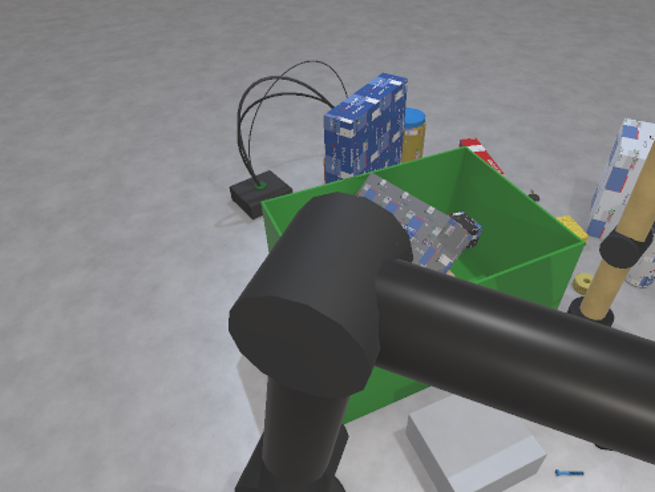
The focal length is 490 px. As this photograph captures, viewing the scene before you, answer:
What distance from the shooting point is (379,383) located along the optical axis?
71.3 centimetres

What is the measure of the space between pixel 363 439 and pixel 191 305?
41.1cm

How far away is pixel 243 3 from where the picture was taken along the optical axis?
2.319 meters

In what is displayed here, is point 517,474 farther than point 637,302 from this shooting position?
No

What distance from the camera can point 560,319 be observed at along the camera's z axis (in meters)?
0.286

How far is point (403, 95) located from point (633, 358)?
773mm

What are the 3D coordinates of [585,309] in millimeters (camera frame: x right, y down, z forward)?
(445, 109, 833)

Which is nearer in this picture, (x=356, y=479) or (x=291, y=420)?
(x=291, y=420)

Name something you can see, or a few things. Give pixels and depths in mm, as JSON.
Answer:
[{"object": "box", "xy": [619, 176], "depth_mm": 932}, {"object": "can", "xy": [654, 254], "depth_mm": 867}]

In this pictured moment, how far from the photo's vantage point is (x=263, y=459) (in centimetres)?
50.0

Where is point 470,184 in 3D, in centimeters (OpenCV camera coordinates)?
(27.3, -11.8, 92.5)

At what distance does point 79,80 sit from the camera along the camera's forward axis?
1.713 metres

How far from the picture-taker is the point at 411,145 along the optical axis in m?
1.169

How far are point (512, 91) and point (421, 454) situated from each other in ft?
4.167

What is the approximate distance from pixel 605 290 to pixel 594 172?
0.550 m

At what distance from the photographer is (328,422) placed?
0.396m

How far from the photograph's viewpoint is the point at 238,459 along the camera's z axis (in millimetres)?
716

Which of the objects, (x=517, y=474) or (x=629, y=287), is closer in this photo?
(x=517, y=474)
